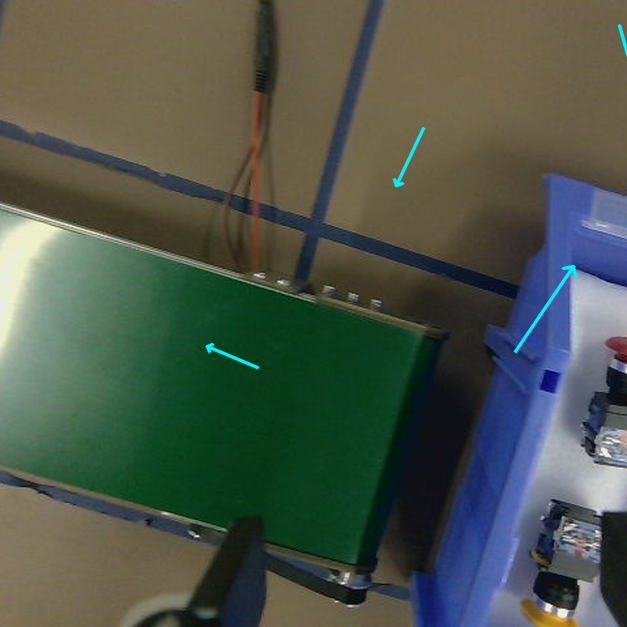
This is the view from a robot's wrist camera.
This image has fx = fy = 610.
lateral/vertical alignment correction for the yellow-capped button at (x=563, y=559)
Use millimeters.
102 mm to the right, 124 mm down

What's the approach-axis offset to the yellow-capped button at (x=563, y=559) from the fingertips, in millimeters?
216 mm

